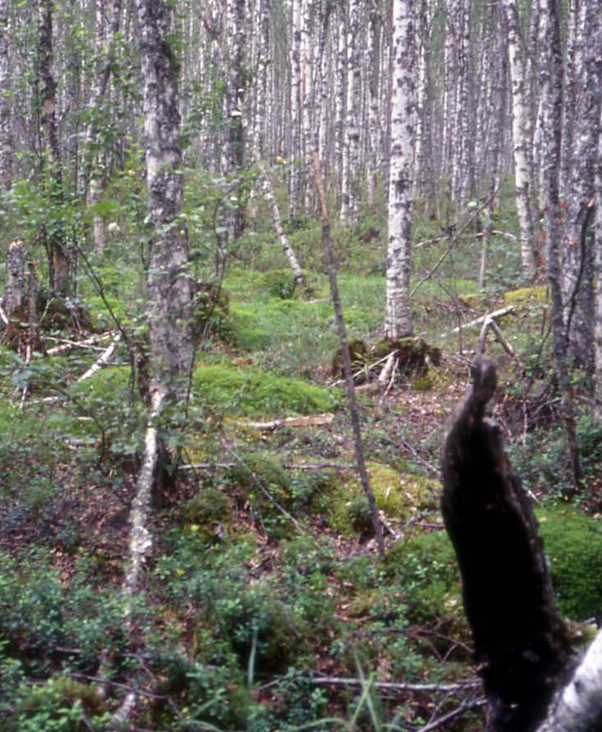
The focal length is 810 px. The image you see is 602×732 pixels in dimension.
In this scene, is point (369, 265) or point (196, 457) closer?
point (196, 457)

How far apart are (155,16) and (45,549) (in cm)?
433

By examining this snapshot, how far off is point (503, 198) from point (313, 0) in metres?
10.0

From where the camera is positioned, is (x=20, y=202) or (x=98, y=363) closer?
(x=20, y=202)

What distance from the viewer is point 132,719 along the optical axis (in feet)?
12.9

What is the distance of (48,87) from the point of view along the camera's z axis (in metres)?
11.1

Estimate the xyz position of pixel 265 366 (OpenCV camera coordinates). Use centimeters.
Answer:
(-43, 0, 1001)

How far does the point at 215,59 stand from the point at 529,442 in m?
11.5

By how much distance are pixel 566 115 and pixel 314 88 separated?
714 cm

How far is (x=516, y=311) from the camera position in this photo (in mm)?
10880

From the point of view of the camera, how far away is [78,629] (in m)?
4.31

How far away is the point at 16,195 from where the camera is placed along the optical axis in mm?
5583

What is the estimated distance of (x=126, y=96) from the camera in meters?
7.24

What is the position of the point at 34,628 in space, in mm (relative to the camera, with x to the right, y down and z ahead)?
(-1423, 1398, 4372)

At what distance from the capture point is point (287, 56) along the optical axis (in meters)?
37.5

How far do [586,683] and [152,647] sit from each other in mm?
2322

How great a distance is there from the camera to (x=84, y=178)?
7.43 m

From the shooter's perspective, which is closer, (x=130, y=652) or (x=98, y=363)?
(x=130, y=652)

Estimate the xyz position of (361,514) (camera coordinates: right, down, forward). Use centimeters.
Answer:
(46, 111, 611)

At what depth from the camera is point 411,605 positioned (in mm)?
4933

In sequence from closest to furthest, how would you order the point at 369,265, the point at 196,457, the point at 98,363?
1. the point at 196,457
2. the point at 98,363
3. the point at 369,265

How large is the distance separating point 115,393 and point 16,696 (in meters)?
2.87

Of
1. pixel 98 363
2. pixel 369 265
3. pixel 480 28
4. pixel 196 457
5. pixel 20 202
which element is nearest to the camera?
pixel 20 202
